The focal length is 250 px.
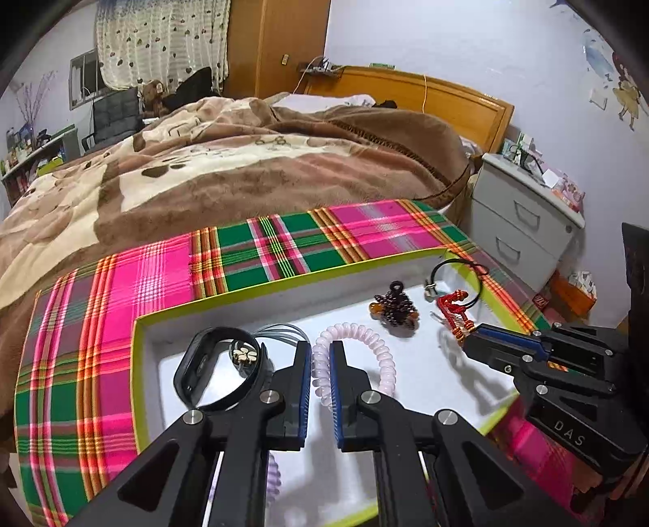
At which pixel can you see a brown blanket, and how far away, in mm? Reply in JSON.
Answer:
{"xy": [252, 162], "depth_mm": 552}

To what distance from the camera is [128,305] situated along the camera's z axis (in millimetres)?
176

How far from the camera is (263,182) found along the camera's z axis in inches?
19.61

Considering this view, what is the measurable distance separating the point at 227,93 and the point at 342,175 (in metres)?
2.086

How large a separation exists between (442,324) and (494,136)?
110.7cm

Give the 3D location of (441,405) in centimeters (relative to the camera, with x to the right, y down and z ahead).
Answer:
(8.5, 8.7, 14.8)

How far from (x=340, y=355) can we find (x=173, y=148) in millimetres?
923

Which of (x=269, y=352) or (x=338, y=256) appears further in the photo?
(x=338, y=256)

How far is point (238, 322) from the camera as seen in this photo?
17.2 cm

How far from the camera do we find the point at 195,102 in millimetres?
889

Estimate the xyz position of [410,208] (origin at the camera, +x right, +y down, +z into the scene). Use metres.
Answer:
(0.134, -0.114, 0.349)

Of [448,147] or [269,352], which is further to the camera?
[448,147]

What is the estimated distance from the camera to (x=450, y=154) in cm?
62.5

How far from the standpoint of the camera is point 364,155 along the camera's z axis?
0.683 metres

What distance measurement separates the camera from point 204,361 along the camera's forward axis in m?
0.146

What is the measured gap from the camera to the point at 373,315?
19.9 centimetres

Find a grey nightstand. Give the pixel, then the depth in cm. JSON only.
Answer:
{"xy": [523, 219], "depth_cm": 57.8}

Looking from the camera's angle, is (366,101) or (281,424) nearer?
(281,424)

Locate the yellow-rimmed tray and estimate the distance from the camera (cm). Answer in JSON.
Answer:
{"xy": [140, 365], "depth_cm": 12.1}

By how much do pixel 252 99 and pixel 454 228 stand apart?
46.66 inches
